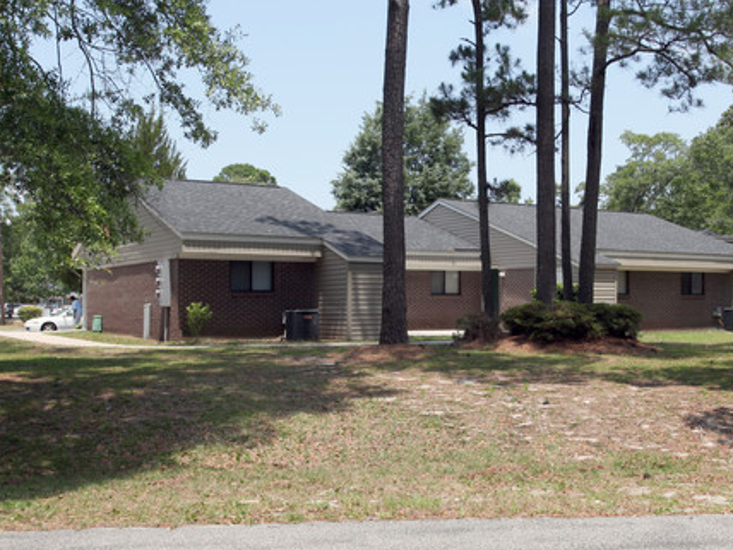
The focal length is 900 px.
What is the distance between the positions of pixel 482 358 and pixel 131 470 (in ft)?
27.7

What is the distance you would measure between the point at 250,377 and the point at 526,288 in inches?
745

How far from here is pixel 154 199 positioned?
95.5 feet

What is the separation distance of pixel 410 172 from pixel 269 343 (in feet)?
110

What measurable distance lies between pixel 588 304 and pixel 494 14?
8.95m

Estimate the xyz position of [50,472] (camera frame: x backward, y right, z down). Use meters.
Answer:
(-10.21, -3.49, 2.19)

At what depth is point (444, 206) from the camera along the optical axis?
36176 mm

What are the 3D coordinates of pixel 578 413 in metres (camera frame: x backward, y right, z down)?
(-12.25, 2.94, 1.93)

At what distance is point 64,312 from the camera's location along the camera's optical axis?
4011cm

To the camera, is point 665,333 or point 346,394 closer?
point 346,394

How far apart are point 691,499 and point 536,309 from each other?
1116 cm

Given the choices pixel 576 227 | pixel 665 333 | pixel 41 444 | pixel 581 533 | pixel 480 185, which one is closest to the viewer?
pixel 581 533

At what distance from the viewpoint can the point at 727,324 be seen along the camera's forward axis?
110 ft

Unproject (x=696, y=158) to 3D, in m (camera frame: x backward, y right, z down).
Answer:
(-68.59, 25.61, -9.08)

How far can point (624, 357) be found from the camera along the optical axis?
17903 mm

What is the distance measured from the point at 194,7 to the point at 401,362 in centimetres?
714

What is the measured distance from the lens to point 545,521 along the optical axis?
707 centimetres

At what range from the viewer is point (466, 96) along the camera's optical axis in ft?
78.7

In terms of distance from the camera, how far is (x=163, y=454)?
1065 cm

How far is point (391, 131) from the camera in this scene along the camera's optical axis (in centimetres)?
1843

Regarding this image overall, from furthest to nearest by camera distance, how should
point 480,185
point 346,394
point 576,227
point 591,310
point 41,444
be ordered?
point 576,227, point 480,185, point 591,310, point 346,394, point 41,444

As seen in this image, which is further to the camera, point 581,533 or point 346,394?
point 346,394

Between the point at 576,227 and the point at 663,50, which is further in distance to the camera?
the point at 576,227
